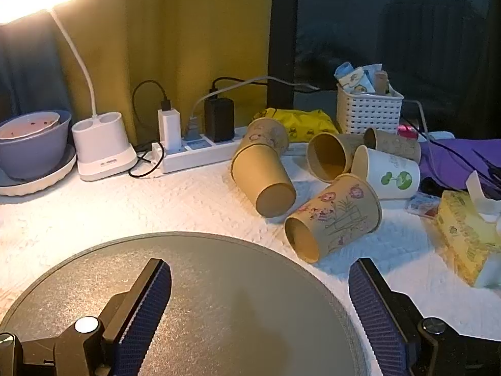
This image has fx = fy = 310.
> To pass between the power strip and the cartoon-printed cup near [332, 217] without going around either, which side of the cartoon-printed cup near [332, 217] should the fingers skim past, left or right?
left
> If you convert top-origin pixel y to y-up coordinates using y' = height - y, which has the larger y', the cartoon-printed cup near [332, 217] or the power strip?
the power strip
> To set a cup at the far right of the pair in the image, next to which object should it go, the power strip or the cartoon-printed cup near [332, 217]?
the cartoon-printed cup
> Does a band rising from the image's bottom edge touch the power strip before it touches the cartoon-printed cup near [332, 217]?
no
> To centre the white basket near [368, 111] in the next shot, should the wrist yaw left or right?
right
> Would turning the camera left swing it toward or away from the white basket near [368, 111]?
away from
